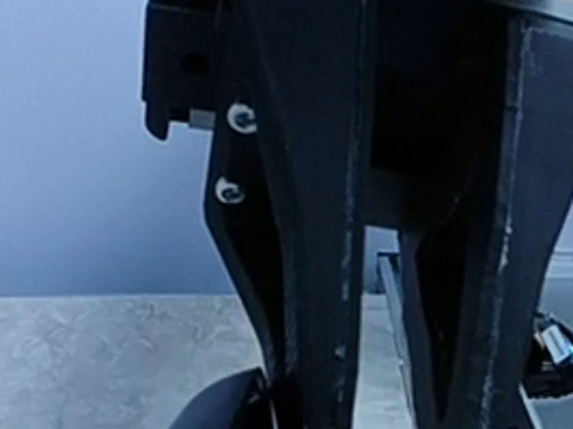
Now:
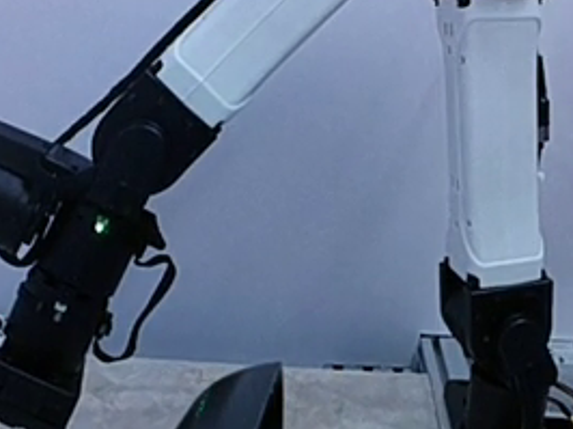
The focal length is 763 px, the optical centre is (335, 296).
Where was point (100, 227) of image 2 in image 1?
moved
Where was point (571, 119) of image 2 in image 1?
hidden
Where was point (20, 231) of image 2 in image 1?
moved
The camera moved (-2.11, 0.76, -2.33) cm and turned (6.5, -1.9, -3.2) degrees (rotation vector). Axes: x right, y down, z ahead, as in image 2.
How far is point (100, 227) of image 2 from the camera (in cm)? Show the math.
Same point in image 1: it moved, so can't triangulate
Estimated depth ~ 42.8 cm
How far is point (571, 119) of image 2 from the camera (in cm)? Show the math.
Same point in image 1: hidden, so can't triangulate
Estimated depth ~ 70.8 cm
